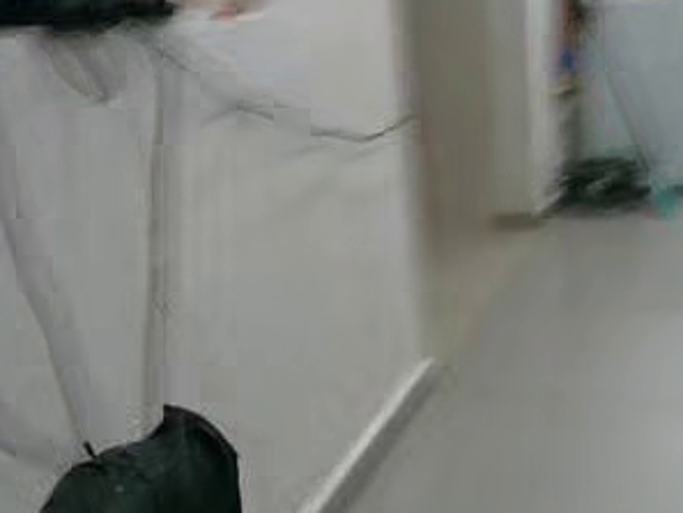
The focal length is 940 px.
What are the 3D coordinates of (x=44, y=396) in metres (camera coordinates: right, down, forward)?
(-0.263, 0.127, 0.875)

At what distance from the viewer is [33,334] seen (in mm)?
860

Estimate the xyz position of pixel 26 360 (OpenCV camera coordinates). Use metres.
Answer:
(-0.271, 0.092, 0.854)

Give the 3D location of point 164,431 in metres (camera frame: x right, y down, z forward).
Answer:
(-0.019, 0.019, 0.103)

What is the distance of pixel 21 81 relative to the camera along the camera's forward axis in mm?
850

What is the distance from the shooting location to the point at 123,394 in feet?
3.204

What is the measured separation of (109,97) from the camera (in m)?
0.951

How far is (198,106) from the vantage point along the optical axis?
1.090 metres

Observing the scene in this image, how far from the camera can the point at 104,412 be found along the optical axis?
37.38 inches

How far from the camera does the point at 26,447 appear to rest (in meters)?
0.854

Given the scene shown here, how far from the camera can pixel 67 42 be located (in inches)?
35.41

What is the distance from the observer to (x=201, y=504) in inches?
3.72
